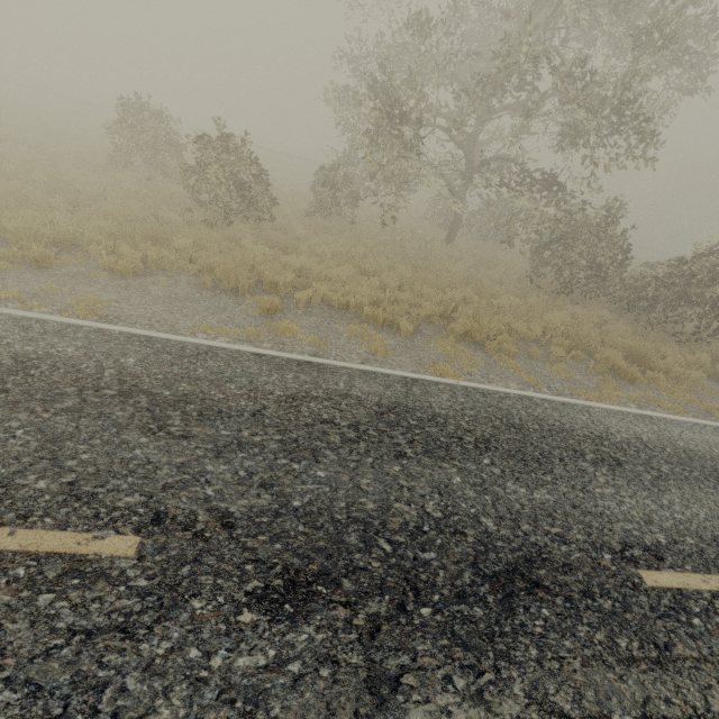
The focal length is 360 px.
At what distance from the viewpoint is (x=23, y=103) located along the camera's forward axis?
1086 inches

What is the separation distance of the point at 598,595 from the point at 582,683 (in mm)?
946

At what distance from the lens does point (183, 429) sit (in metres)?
4.27

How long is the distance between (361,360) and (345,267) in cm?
461

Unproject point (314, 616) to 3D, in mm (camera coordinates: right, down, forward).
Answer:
(-371, 2095, 2934)

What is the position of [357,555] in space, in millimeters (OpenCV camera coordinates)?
(-16, 1877, 3441)

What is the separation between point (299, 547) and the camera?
3.38 m

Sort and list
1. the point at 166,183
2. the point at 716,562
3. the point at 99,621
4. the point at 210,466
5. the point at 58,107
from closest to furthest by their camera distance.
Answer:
the point at 99,621 < the point at 210,466 < the point at 716,562 < the point at 166,183 < the point at 58,107

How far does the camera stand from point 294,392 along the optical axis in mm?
5406

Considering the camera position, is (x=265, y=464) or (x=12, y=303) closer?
(x=265, y=464)

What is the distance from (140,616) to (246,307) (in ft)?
19.7

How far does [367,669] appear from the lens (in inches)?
107

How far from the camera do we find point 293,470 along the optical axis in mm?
4129

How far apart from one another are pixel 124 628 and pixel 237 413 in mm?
2452

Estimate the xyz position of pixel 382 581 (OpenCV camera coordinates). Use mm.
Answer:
(211, 2031, 3291)

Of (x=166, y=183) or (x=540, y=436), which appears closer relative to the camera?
(x=540, y=436)

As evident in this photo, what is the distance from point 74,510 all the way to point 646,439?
8.53 meters

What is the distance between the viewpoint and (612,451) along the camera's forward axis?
6.02m

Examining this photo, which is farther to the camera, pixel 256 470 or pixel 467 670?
pixel 256 470

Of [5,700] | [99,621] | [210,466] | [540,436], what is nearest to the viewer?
[5,700]

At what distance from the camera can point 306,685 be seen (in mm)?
2562

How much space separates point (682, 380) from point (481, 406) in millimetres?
7637

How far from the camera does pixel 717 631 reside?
11.9ft
